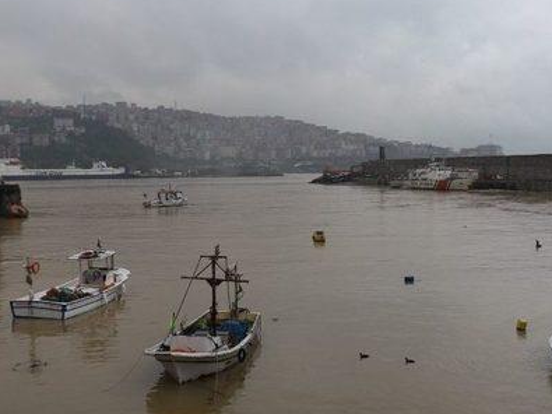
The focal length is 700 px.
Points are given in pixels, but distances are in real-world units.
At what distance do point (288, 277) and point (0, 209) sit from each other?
149 feet

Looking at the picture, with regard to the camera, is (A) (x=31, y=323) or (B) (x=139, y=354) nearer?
(B) (x=139, y=354)

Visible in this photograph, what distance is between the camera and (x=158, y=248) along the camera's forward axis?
138ft

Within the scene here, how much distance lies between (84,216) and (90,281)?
4948 centimetres

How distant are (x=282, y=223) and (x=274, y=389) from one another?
1780 inches

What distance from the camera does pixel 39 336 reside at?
20.2m

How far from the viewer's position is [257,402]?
14425 millimetres

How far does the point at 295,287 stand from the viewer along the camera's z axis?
27.5 metres

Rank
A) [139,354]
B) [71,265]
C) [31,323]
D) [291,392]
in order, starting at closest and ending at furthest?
[291,392] < [139,354] < [31,323] < [71,265]

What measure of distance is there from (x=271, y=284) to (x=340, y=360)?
1126cm

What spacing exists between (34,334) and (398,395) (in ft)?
37.0

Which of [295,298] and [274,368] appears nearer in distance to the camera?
[274,368]

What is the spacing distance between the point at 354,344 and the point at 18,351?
29.3 feet

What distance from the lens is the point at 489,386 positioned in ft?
49.3

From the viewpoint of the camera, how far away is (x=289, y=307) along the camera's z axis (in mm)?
23799

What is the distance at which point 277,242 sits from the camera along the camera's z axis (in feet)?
144

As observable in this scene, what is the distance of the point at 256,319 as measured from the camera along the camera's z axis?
18916 millimetres

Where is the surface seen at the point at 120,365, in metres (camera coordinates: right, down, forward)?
(-3.80, 3.90, 17.17)

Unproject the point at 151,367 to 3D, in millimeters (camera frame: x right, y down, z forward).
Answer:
(-2996, 3869, 16848)

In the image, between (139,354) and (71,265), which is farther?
(71,265)

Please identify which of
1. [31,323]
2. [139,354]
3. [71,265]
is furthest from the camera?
[71,265]

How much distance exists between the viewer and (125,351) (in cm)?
1848

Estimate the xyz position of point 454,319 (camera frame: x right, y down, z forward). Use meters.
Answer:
(5.56, 3.50, 21.29)
